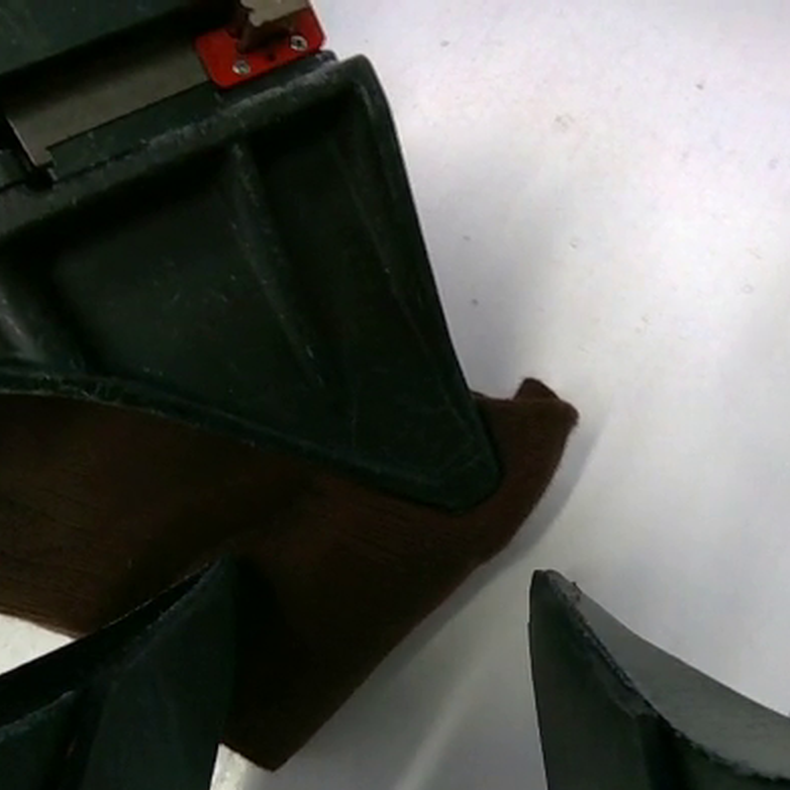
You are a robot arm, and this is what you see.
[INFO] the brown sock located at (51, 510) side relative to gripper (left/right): left
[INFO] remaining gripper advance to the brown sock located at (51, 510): 2.8 cm
